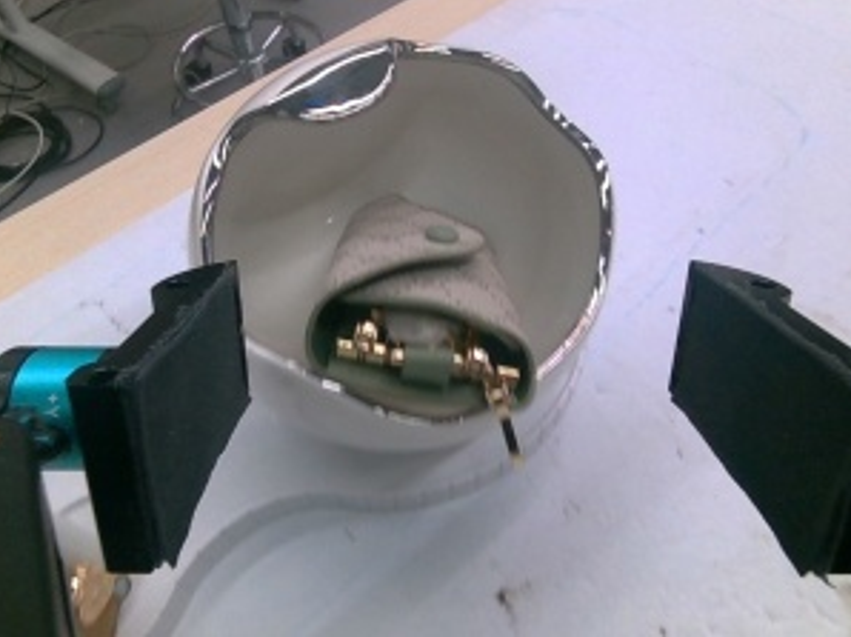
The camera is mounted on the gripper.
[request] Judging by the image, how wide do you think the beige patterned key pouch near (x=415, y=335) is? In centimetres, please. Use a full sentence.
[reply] For the beige patterned key pouch near (x=415, y=335), the width is 5.7 centimetres.
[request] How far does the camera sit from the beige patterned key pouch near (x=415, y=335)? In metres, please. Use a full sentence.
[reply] From the viewpoint of this photo, the beige patterned key pouch near (x=415, y=335) is 0.162 metres away.
